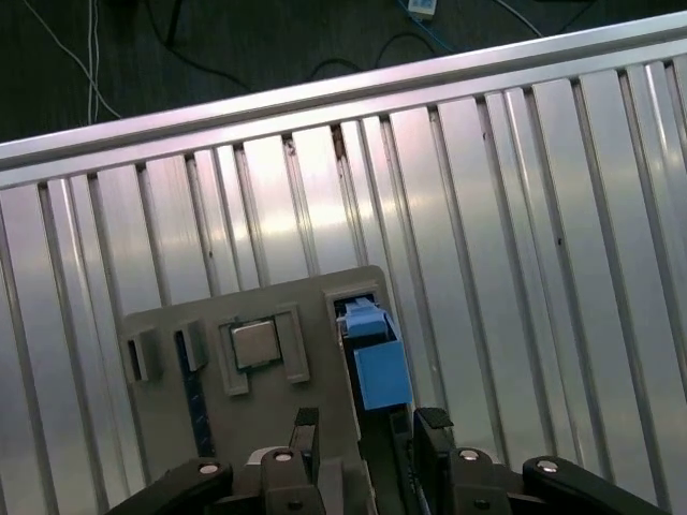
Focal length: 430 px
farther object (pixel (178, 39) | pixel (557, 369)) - pixel (178, 39)
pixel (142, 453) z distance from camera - 33.7 centimeters
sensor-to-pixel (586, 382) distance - 34.1 centimeters
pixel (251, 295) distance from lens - 33.0 centimeters
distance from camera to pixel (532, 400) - 33.9 centimeters
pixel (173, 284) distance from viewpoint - 33.9 centimeters
